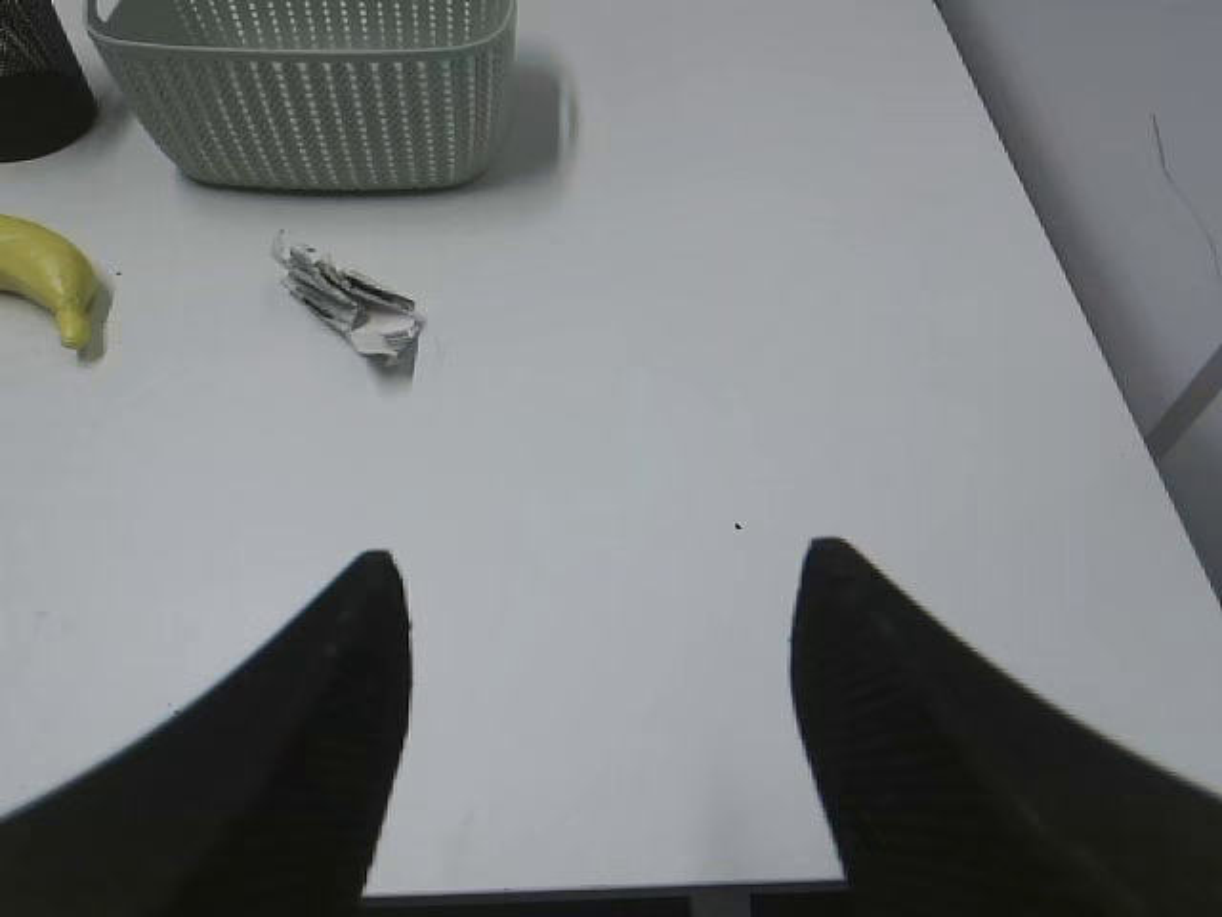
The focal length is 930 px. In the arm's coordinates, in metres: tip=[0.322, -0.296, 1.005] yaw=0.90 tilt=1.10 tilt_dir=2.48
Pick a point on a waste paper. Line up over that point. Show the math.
Waste paper: at (348, 308)
Going straight down, the gripper lands: below the image
Offset right in the image ≈ -0.117 m
Offset up in the image ≈ 0.262 m
Image right, in the arm's axes = (cos(yaw), sin(yaw)) = (cos(0.90), sin(0.90)) = (0.622, 0.783)
Image up, in the arm's axes = (-sin(yaw), cos(yaw)) = (-0.783, 0.622)
Move = offset right * image right + offset up * image up = -0.117 * (0.622, 0.783) + 0.262 * (-0.783, 0.622) = (-0.278, 0.071) m
New position = tip + move = (0.322, -0.296) + (-0.278, 0.071) = (0.044, -0.225) m
Distance to move = sqrt((-0.278)^2 + 0.071^2) = 0.287 m
Already lined up (within 0.02 m)? 0.287 >= 0.02, so no
